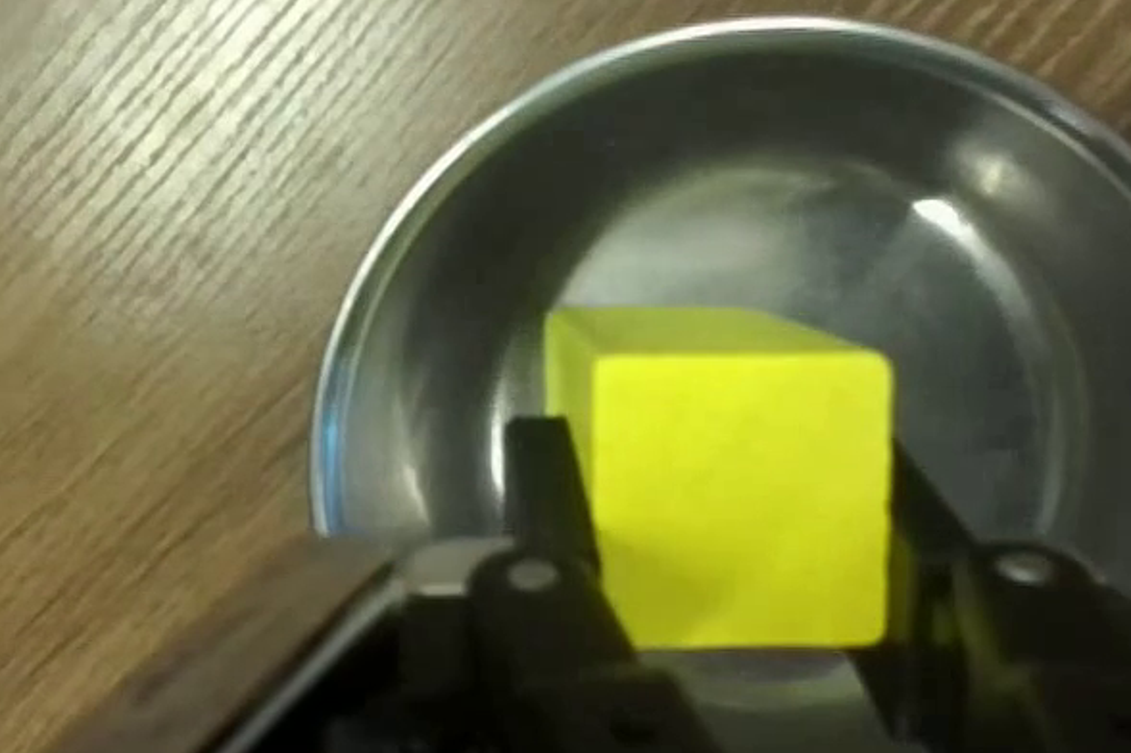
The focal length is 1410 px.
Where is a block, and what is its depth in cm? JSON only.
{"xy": [738, 498], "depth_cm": 14.9}
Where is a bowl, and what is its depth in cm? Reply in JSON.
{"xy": [1074, 302], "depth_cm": 20.9}
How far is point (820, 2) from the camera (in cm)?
21.8
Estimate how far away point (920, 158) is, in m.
0.21
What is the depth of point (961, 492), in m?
0.22
